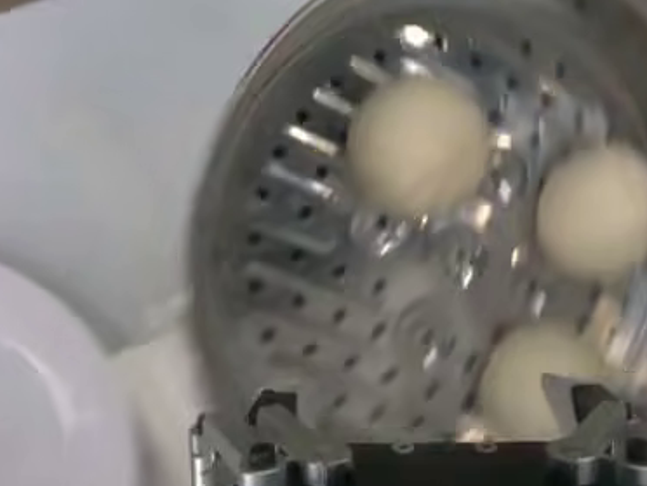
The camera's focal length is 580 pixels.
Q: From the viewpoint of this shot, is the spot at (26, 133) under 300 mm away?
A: no
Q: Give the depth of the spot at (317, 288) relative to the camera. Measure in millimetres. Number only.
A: 316
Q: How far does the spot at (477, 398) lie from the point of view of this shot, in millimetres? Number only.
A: 326
